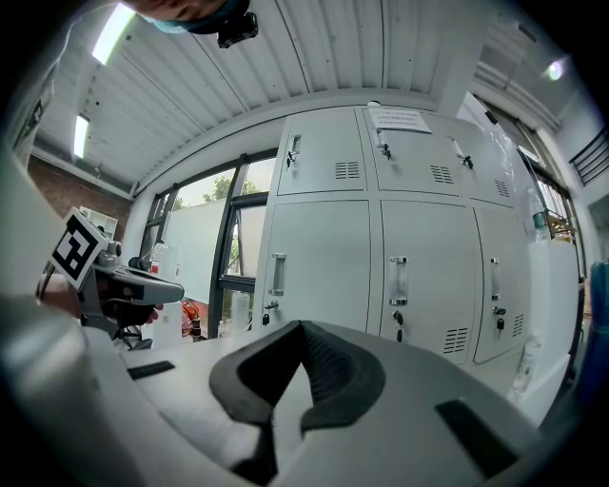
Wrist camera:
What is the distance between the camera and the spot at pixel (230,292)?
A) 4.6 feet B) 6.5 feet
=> A
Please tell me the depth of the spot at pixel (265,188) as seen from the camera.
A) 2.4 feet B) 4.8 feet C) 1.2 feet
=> B
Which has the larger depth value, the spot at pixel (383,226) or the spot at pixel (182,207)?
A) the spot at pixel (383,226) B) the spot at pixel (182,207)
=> B
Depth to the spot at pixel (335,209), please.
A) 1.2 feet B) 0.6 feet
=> A
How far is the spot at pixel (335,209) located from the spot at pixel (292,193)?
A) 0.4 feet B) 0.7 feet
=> A
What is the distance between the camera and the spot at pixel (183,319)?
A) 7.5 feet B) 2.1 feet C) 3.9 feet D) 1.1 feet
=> C
